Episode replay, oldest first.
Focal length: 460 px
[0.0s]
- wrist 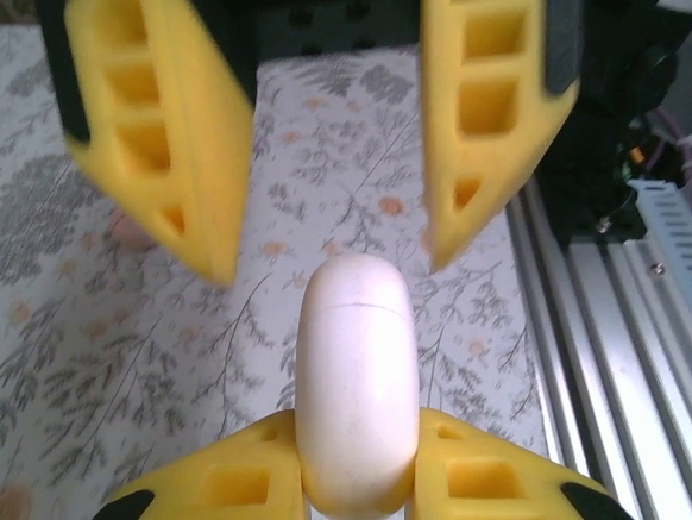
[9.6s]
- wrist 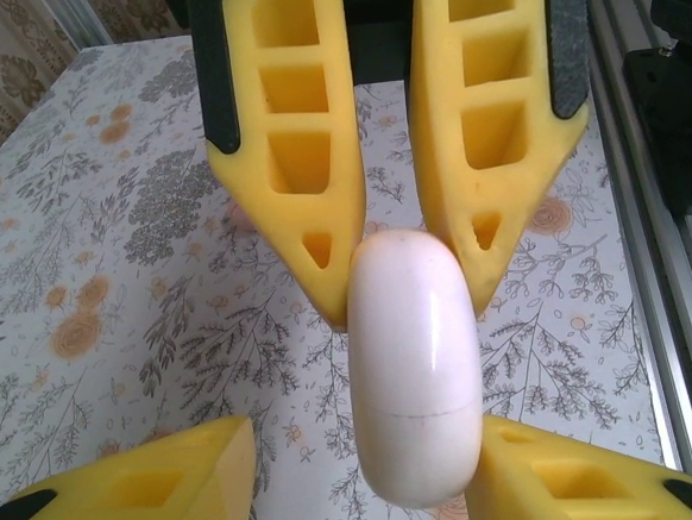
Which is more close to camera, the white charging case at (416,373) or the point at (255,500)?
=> The white charging case at (416,373)
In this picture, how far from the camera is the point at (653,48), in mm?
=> 438 millimetres
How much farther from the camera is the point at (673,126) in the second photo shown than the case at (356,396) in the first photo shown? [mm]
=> 305 millimetres
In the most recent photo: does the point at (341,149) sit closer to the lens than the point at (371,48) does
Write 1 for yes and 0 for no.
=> 1
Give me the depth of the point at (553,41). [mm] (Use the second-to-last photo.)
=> 80 millimetres
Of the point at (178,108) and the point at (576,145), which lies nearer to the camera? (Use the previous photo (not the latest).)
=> The point at (178,108)
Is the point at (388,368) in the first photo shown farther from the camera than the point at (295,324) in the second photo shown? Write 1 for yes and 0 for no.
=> 0
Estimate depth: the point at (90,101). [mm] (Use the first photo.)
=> 89 millimetres
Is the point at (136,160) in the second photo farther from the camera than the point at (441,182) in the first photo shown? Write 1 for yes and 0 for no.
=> 1
